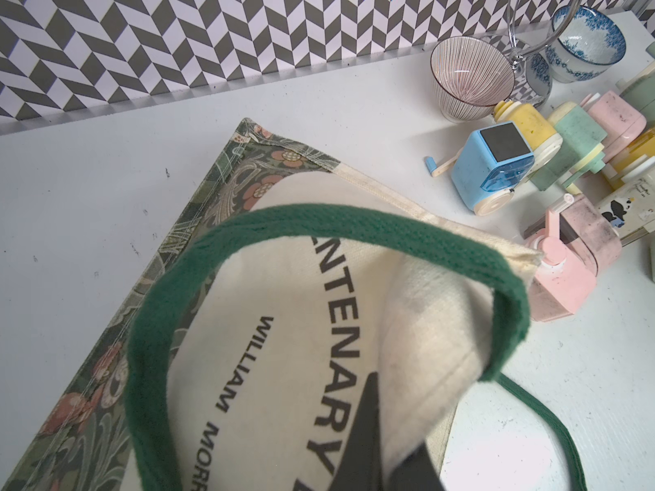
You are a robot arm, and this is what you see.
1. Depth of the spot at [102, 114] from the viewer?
16.7in, roughly.
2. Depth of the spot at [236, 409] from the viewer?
4.3in, roughly.
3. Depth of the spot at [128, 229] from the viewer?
13.8in, roughly.
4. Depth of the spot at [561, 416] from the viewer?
10.6in, roughly.
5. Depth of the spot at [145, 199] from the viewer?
14.6in, roughly.
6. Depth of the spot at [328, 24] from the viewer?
16.6in, roughly.
